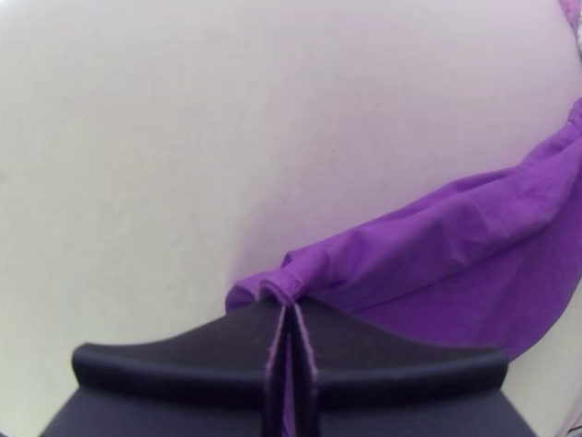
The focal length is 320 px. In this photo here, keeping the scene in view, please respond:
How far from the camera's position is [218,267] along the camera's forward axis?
0.175 meters

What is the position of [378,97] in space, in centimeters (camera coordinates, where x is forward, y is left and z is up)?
(20.7, -6.2, 8.6)

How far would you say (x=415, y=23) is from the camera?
0.225 metres

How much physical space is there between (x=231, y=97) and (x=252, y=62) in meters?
0.031

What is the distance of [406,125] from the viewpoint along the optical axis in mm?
211

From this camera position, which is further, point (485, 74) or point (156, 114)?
point (485, 74)

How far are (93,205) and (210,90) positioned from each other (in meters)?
0.099

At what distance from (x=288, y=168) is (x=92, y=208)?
120mm

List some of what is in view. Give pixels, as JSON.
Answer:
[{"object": "shirt", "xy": [456, 258]}]

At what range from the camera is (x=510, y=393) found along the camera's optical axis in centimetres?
22.5

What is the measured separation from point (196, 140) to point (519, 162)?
28.2 centimetres

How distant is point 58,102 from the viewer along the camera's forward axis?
0.157m

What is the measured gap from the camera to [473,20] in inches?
9.78

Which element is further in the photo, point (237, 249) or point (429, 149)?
point (429, 149)

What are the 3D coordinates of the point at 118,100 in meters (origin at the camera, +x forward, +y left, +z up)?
(0.167, 0.107, 0.073)

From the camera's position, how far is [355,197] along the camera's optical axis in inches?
7.76

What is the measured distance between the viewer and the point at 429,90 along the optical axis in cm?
22.0

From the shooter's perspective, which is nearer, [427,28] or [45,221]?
[45,221]
